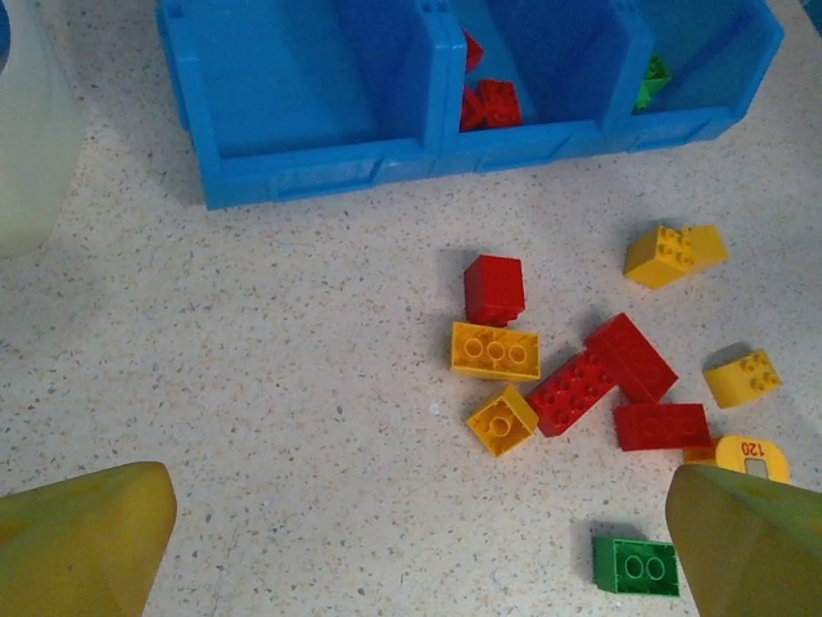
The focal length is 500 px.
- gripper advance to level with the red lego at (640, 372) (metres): 0.240
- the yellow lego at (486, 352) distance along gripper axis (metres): 0.219
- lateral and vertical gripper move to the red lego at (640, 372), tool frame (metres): right by 0.163; down by 0.136
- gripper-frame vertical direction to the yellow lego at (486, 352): down
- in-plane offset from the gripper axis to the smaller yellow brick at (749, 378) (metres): right by 0.262; down by 0.155
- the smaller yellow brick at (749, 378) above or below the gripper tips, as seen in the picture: above
